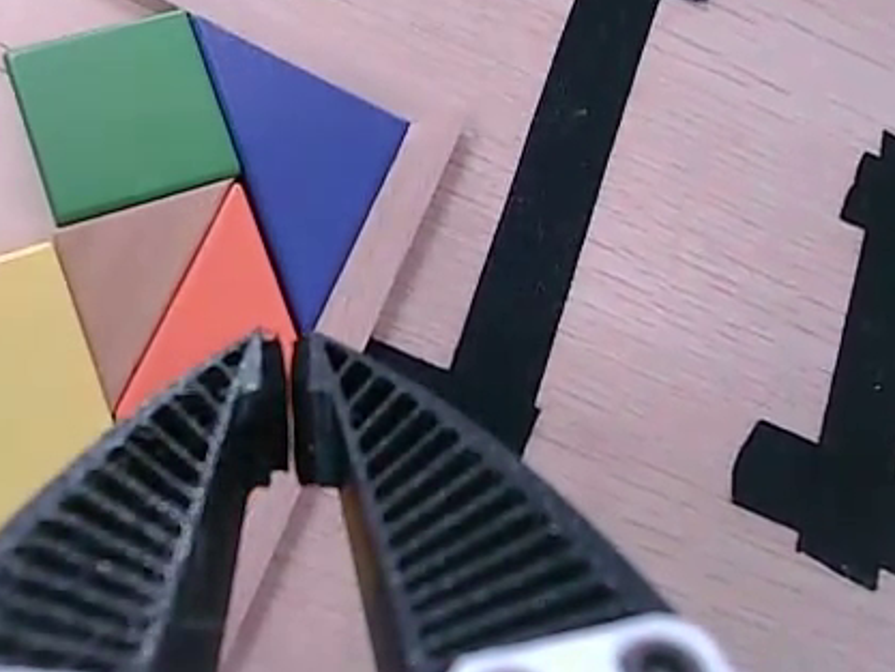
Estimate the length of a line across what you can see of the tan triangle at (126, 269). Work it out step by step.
Physical span ≈ 2.3 cm
Edge pixels: (59, 234), (173, 294)
Span in the image = √((173 - 59)² + (294 - 234)²) = 129 px
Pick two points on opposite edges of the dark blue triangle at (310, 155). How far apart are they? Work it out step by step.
Physical span ≈ 3.5 cm
Edge pixels: (243, 177), (406, 124)
Span in the image = √((406 - 243)² + (177 - 124)²) = 171 px
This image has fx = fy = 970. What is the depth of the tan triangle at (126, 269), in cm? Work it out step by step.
Distance = focal length · physical span / span in the image = 970 · 2.3 / 129 = 17.3 cm
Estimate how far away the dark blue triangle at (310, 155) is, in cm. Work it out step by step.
Distance = focal length · physical span / span in the image = 970 · 3.5 / 171 = 19.9 cm
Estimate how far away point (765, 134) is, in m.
0.22
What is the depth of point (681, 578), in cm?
19.0
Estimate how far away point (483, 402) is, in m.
0.19
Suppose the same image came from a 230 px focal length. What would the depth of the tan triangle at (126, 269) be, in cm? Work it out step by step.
Distance = focal length · physical span / span in the image = 230 · 2.3 / 129 = 4.1 cm
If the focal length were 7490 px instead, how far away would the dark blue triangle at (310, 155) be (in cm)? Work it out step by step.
Distance = focal length · physical span / span in the image = 7490 · 3.5 / 171 = 153.3 cm
